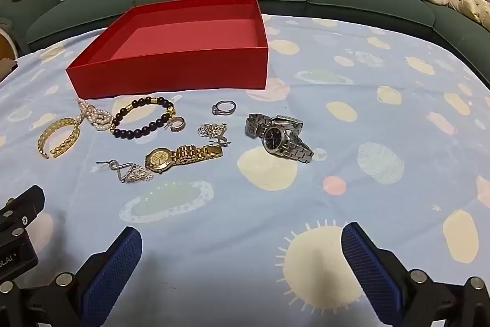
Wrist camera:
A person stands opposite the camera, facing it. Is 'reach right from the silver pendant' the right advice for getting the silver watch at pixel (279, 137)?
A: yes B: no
B
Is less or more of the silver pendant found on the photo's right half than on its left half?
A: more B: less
B
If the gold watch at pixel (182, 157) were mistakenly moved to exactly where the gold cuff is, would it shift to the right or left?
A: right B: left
B
